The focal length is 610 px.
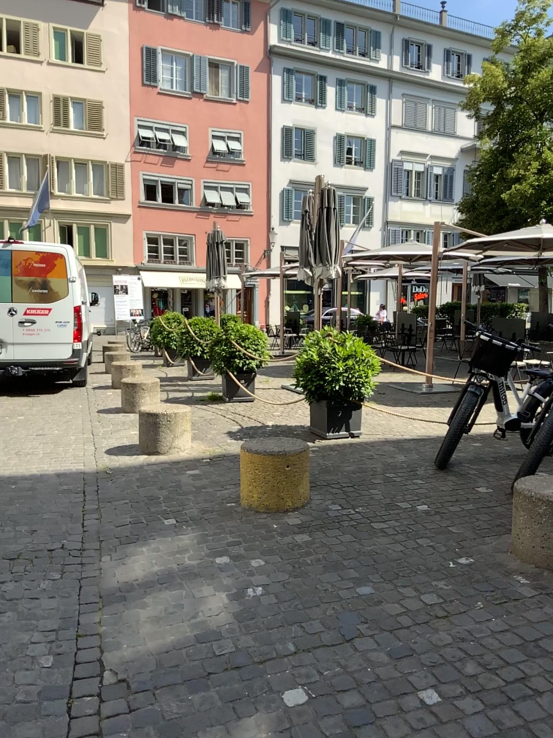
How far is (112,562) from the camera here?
3.36 metres

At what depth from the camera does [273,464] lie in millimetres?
4207

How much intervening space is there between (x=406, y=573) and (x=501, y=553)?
2.13 ft

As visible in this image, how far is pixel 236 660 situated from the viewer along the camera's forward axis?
8.09 ft

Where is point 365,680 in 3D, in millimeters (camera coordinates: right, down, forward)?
(333, 1183, 2320)

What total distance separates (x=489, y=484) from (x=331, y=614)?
237 centimetres

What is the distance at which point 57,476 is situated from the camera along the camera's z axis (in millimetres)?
4902

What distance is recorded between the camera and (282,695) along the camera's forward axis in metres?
2.25

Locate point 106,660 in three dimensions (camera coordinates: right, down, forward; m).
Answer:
(-0.69, 1.17, 2.46)

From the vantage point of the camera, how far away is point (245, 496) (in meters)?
4.27

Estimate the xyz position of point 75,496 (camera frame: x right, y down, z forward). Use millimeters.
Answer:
(-1472, 936, 4461)

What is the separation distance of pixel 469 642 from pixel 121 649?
57.1 inches

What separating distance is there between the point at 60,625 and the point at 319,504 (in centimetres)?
202

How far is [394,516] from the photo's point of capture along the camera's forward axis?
4.05 m

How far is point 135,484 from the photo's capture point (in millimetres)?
4746

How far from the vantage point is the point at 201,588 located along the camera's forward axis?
307 centimetres
